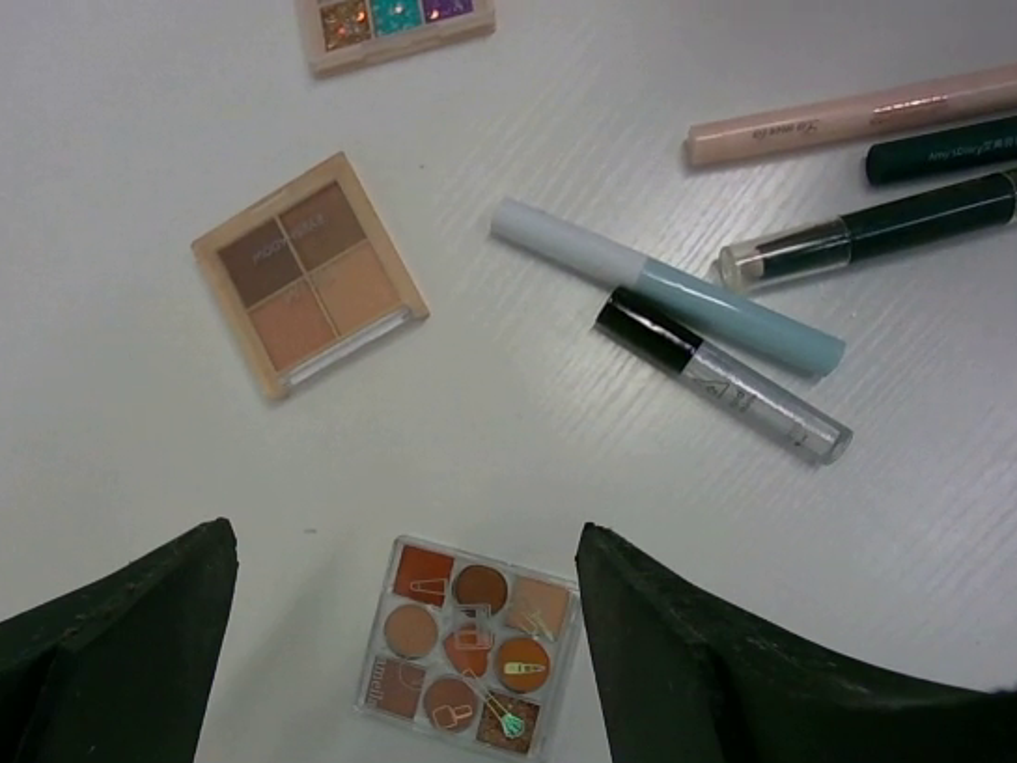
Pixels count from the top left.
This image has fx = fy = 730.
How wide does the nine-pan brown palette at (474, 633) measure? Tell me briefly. About 2.8 inches, judging by the image.
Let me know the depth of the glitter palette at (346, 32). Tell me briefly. About 10.7 inches from the camera.
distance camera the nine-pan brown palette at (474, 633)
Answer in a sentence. It's roughly 10.1 inches from the lens.
